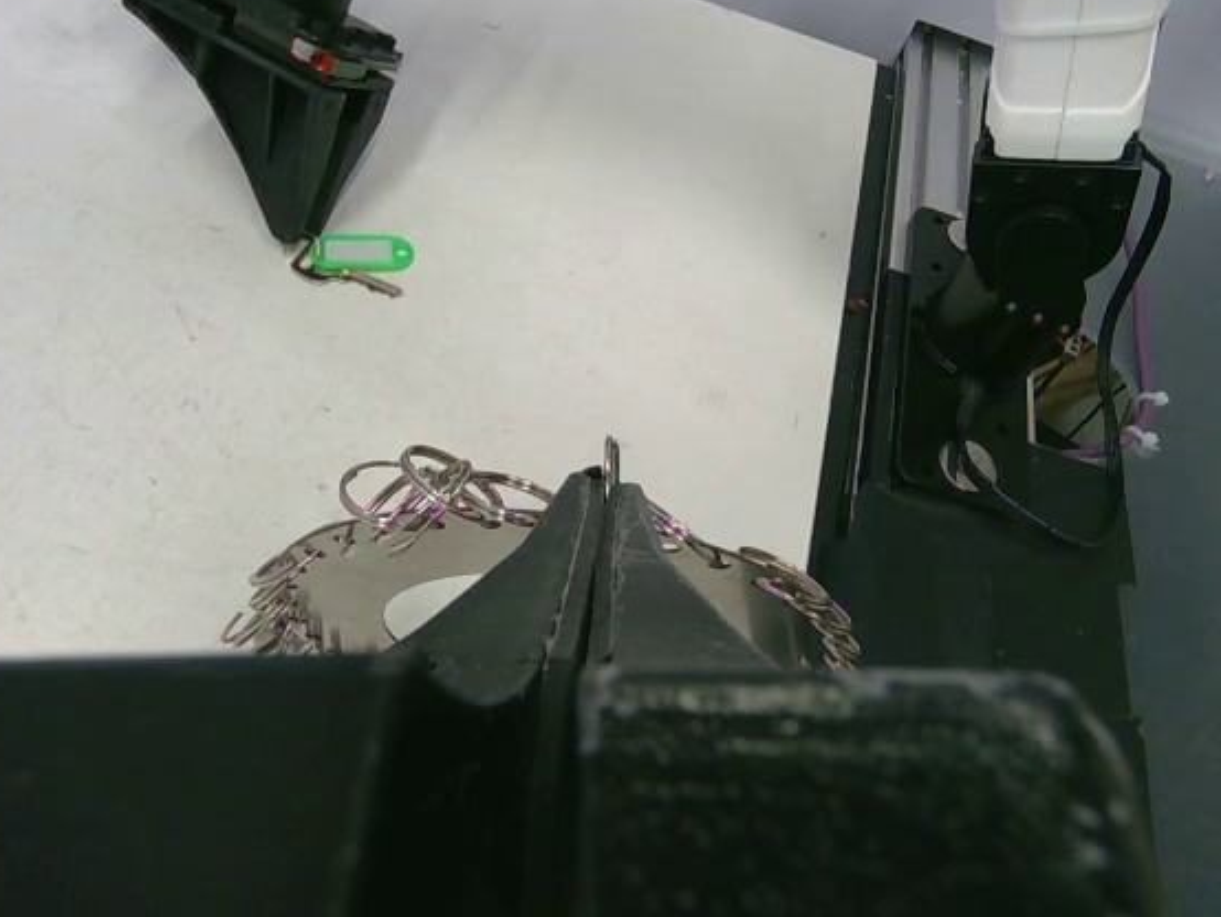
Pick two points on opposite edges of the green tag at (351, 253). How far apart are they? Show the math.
Real size ~ 4.7 cm
Endpoints: (314, 253), (415, 253)
Size in the image = 415 - 314 = 101 px
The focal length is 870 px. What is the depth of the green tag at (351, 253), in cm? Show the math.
Depth = focal length * real size / size in the image = 870 * 4.7 / 101 = 40.5 cm
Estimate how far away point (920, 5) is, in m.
0.627
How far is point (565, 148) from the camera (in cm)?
49.5
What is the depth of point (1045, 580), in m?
0.401
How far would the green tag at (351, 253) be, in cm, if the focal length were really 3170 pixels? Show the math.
Depth = focal length * real size / size in the image = 3170 * 4.7 / 101 = 147.5 cm
